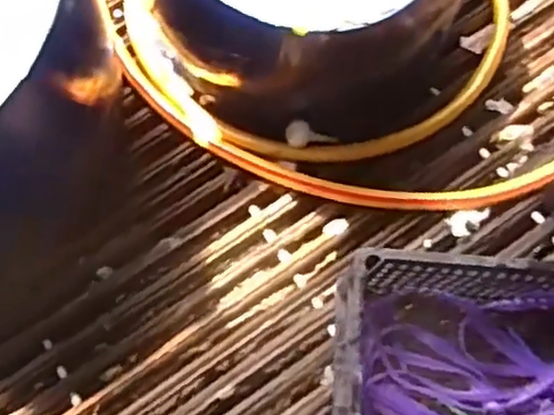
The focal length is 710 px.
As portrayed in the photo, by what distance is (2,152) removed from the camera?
1027mm

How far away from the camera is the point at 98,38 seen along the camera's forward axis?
3.299ft

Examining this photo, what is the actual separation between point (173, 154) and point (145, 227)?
5.40 inches

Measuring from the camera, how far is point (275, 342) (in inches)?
46.45

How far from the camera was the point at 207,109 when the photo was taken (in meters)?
1.23

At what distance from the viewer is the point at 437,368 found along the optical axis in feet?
3.63

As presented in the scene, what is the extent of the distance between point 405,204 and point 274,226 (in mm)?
224

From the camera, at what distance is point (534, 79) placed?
134.7 centimetres

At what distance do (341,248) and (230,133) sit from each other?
10.78 inches

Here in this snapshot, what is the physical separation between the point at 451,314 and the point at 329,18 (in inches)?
20.30

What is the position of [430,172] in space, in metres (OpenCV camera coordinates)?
(0.266, -0.067, 1.262)

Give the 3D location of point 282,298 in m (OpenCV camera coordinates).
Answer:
(0.006, 0.144, 1.200)

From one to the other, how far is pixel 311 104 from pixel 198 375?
475 mm

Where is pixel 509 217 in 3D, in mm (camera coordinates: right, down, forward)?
(378, 10, 1207)

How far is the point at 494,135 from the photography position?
1.26 metres

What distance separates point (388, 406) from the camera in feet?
3.54

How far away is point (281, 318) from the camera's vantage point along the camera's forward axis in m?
1.19
